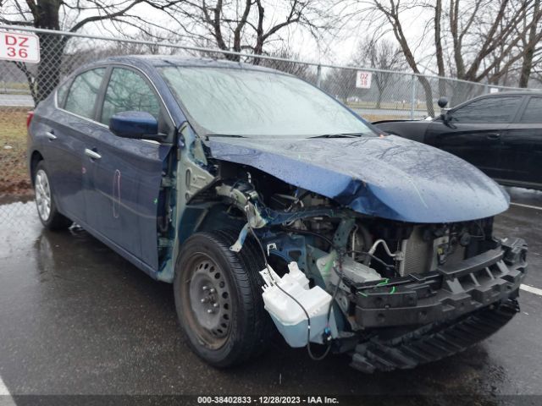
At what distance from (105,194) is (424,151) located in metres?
2.37

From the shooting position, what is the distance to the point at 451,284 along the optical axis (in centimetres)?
223

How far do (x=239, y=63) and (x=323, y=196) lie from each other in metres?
1.95

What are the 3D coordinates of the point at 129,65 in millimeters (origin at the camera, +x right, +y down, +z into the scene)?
(-1101, -1075, 3566)

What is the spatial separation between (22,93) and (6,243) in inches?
151

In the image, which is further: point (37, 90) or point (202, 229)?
point (37, 90)

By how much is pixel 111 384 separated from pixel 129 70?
2301 mm

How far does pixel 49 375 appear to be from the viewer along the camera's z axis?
2.53m

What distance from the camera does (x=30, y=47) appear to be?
6.06 m

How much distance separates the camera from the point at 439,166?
8.67 ft

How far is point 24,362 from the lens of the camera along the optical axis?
266 centimetres

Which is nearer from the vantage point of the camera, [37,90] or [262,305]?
[262,305]

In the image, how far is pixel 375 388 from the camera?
8.30 ft

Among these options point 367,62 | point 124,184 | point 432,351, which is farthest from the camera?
point 367,62

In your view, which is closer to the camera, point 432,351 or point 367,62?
point 432,351

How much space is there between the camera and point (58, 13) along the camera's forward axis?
1302cm

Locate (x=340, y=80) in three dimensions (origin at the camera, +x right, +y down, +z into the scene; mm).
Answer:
(1527, -2707, 10102)

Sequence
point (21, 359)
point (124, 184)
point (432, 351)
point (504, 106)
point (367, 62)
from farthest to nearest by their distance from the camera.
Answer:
point (367, 62) → point (504, 106) → point (124, 184) → point (21, 359) → point (432, 351)

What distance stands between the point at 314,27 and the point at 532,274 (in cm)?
1343

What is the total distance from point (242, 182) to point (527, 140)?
571cm

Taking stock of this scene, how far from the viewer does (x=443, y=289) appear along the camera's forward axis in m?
2.22

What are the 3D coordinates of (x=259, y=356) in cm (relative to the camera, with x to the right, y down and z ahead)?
(-7, 89, 264)

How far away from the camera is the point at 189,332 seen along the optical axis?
9.16ft
